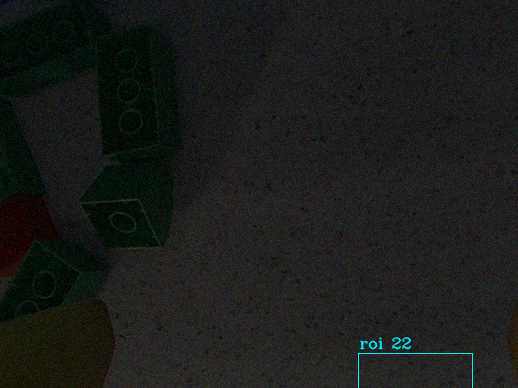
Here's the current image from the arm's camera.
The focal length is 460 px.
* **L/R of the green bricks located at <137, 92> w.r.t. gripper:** Left.
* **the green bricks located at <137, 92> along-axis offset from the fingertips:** 15.5 centimetres.
